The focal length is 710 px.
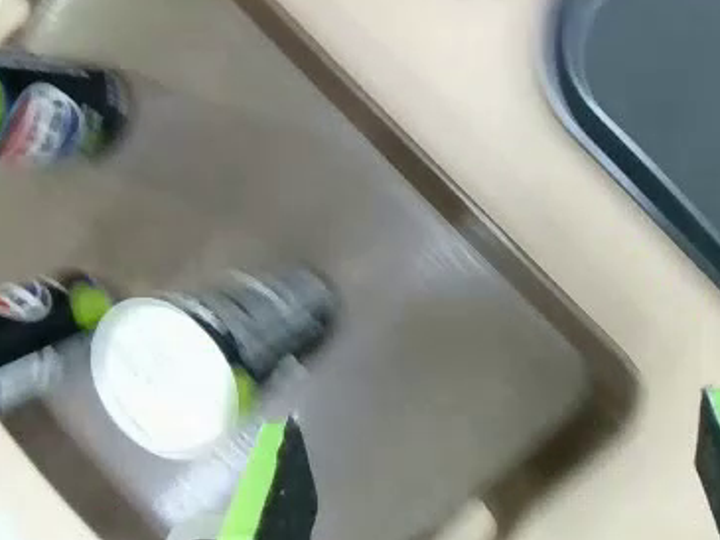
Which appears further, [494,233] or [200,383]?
[494,233]

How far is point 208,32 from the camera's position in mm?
329

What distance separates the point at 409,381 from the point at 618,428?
9.9 centimetres

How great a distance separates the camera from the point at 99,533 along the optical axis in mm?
377

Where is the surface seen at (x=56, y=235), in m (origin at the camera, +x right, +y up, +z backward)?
(-0.169, 0.017, -0.372)

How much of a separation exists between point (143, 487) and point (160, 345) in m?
0.201

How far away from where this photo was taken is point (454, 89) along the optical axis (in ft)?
0.998

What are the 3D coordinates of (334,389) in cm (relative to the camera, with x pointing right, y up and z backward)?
(-1.3, -5.8, -34.3)

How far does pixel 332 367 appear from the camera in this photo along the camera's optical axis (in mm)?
341

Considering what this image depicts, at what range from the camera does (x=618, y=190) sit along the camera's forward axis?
29.3 cm

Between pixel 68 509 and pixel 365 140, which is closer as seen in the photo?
pixel 365 140

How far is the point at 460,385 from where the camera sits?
326mm

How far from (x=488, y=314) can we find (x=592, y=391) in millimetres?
60

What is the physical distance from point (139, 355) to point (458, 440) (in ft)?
0.547

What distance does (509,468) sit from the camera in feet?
1.074

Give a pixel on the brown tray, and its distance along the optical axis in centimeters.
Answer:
(450, 294), 31.9 centimeters

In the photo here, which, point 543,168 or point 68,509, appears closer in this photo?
point 543,168

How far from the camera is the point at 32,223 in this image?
0.376 m
